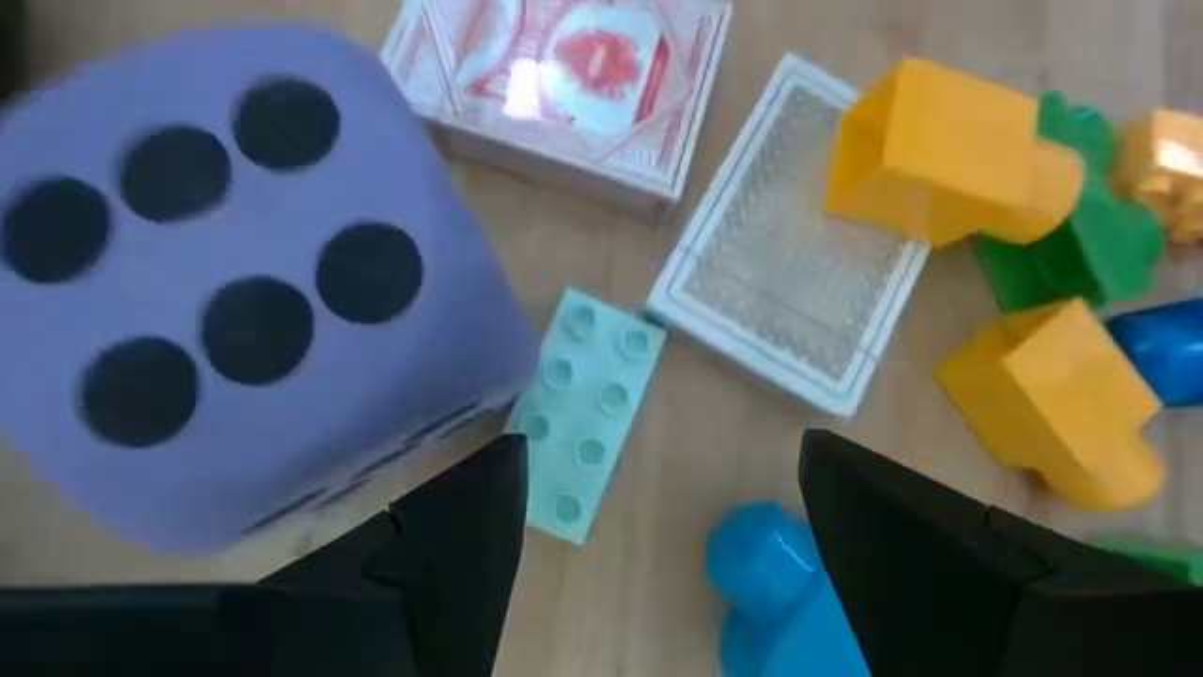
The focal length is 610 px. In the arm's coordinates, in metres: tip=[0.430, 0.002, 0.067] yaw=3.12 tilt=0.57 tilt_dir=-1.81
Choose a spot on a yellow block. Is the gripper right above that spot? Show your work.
Yellow block: at (1049, 393)
Spot straight below the gripper: (615, 459)
Offset right in the image ≈ 0.113 m
Offset up in the image ≈ 0.015 m
Image right, in the arm's axes = (cos(yaw), sin(yaw)) = (cos(3.12), sin(3.12)) = (-1.000, 0.022)
Image up, in the arm's axes = (-sin(yaw), cos(yaw)) = (-0.022, -1.000)
Move = offset right × image right + offset up × image up = 0.113 × (-1.000, 0.022) + 0.015 × (-0.022, -1.000) = (-0.113, -0.013) m
Target = tip + move = (0.430, 0.002) + (-0.113, -0.013) = (0.317, -0.011) m
Length of the move = √((-0.113)² + (-0.013)²) = 0.114 m
Lined up (within 0.02 m)? 0.114 ≥ 0.02, so no
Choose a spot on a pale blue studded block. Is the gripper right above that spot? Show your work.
Pale blue studded block: at (574, 412)
Spot straight below the gripper: (615, 459)
Offset right in the image ≈ -0.011 m
Offset up in the image ≈ 0.012 m
Image right, in the arm's axes = (cos(yaw), sin(yaw)) = (cos(3.12), sin(3.12)) = (-1.000, 0.022)
Image up, in the arm's axes = (-sin(yaw), cos(yaw)) = (-0.022, -1.000)
Move = offset right × image right + offset up × image up = -0.011 × (-1.000, 0.022) + 0.012 × (-0.022, -1.000) = (0.011, -0.012) m
Target = tip + move = (0.430, 0.002) + (0.011, -0.012) = (0.441, -0.010) m
Length of the move = √(0.011² + (-0.012)²) = 0.016 m
Lined up (within 0.02 m)? 0.016 < 0.02, so yes
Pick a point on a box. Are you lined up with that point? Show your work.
Box: at (557, 85)
Spot straight below the gripper: (615, 459)
Offset right in the image ≈ -0.018 m
Offset up in the image ≈ 0.102 m
Image right, in the arm's axes = (cos(yaw), sin(yaw)) = (cos(3.12), sin(3.12)) = (-1.000, 0.022)
Image up, in the arm's axes = (-sin(yaw), cos(yaw)) = (-0.022, -1.000)
Move = offset right × image right + offset up × image up = -0.018 × (-1.000, 0.022) + 0.102 × (-0.022, -1.000) = (0.016, -0.102) m
Target = tip + move = (0.430, 0.002) + (0.016, -0.102) = (0.446, -0.100) m
Length of the move = √(0.016² + (-0.102)²) = 0.103 m
Lined up (within 0.02 m)? 0.103 ≥ 0.02, so no
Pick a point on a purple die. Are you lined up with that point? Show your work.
Purple die: at (269, 326)
Spot straight below the gripper: (615, 459)
Offset right in the image ≈ -0.064 m
Offset up in the image ≈ 0.019 m
Image right, in the arm's axes = (cos(yaw), sin(yaw)) = (cos(3.12), sin(3.12)) = (-1.000, 0.022)
Image up, in the arm's axes = (-sin(yaw), cos(yaw)) = (-0.022, -1.000)
Move = offset right × image right + offset up × image up = -0.064 × (-1.000, 0.022) + 0.019 × (-0.022, -1.000) = (0.064, -0.020) m
Target = tip + move = (0.430, 0.002) + (0.064, -0.020) = (0.494, -0.018) m
Length of the move = √(0.064² + (-0.020)²) = 0.067 m
Lined up (within 0.02 m)? 0.067 ≥ 0.02, so no
